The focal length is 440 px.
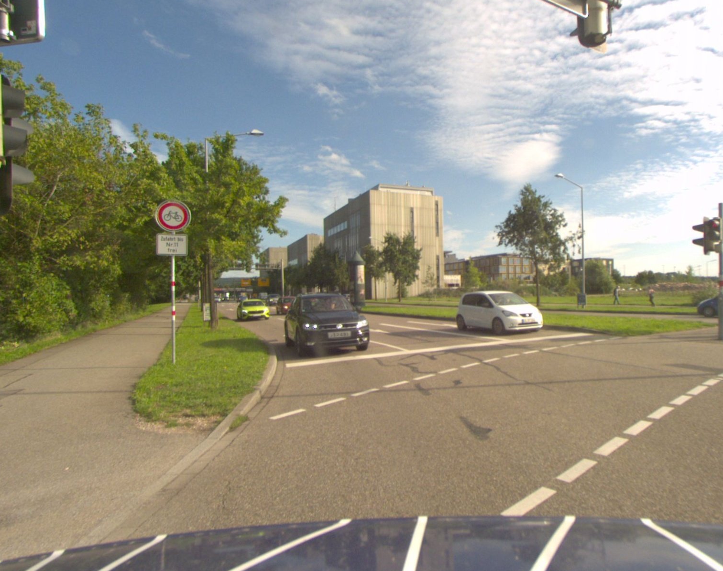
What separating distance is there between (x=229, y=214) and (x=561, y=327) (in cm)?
1331

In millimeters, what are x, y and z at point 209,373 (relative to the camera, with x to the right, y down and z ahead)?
(-2985, 1812, 9368)

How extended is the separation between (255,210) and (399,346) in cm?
755

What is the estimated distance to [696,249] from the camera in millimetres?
10003

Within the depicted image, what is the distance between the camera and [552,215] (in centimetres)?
3485

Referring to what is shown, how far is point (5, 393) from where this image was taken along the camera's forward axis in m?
8.75

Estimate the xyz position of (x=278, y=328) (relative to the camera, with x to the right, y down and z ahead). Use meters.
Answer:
(-4.00, 2.23, 23.10)

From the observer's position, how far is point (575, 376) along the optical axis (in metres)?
7.50

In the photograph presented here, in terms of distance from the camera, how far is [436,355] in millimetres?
11132

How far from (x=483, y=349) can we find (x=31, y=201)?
43.6ft

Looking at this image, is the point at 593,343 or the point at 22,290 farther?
the point at 22,290

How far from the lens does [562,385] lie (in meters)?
6.86

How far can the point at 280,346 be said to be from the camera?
51.0 ft

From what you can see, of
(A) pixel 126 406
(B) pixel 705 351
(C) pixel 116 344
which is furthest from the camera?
(C) pixel 116 344

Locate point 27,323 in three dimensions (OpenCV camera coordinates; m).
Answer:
(-9.55, 1.13, 14.32)

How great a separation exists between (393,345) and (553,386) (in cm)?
702

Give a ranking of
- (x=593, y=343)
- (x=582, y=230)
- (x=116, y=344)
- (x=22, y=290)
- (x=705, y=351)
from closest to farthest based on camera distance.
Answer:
(x=705, y=351) → (x=593, y=343) → (x=22, y=290) → (x=116, y=344) → (x=582, y=230)

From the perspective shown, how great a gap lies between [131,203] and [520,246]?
32.8 meters

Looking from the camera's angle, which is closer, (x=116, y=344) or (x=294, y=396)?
(x=294, y=396)

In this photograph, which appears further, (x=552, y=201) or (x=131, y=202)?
(x=552, y=201)

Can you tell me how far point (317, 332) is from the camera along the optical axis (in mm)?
11408

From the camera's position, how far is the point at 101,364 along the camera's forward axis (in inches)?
460

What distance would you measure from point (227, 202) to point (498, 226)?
2585cm
